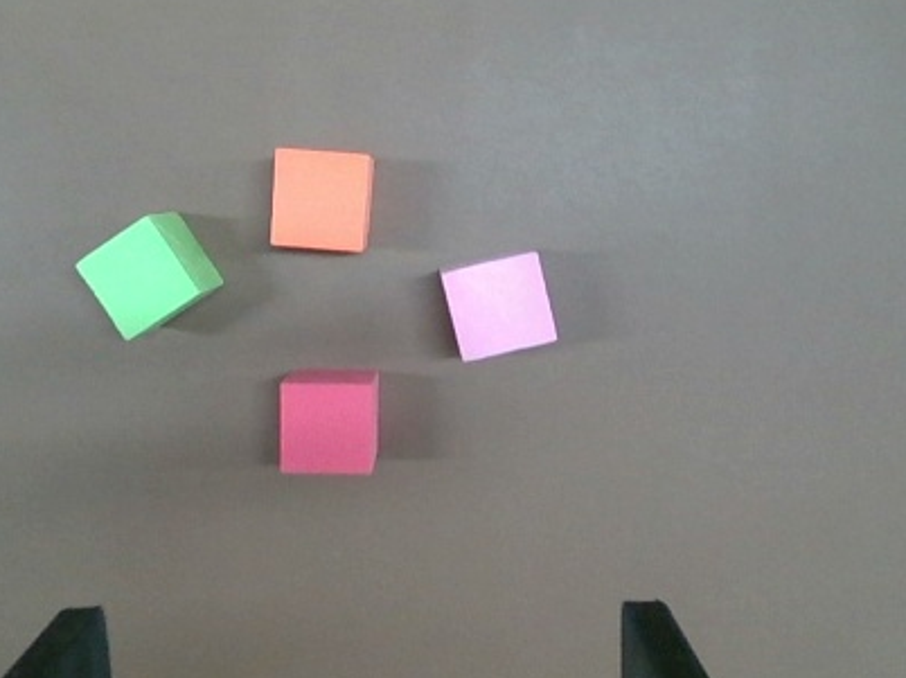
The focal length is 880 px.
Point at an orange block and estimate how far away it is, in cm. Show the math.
Position in the image: (321, 188)
Endpoints: (318, 248), (325, 151)
Apparent size = √((325 − 318)² + (248 − 151)²) = 97 px
Actual size ≈ 6.1 cm
Distance = focal length × actual size ÷ apparent size = 880 × 6.1 ÷ 97 = 55.3 cm
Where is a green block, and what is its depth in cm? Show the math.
Position in the image: (152, 271)
Endpoints: (121, 231), (176, 314)
Apparent size = √((176 − 121)² + (314 − 231)²) = 100 px
Actual size ≈ 6.3 cm
Distance = focal length × actual size ÷ apparent size = 880 × 6.3 ÷ 100 = 55.4 cm
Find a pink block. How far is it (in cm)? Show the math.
Position in the image: (325, 406)
Endpoints: (280, 422), (377, 422)
Apparent size = 377 − 280 = 97 px
Actual size ≈ 6.3 cm
Distance = focal length × actual size ÷ apparent size = 880 × 6.3 ÷ 97 = 57.2 cm
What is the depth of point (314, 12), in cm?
60.1
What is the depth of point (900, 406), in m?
0.615
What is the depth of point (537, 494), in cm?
62.7
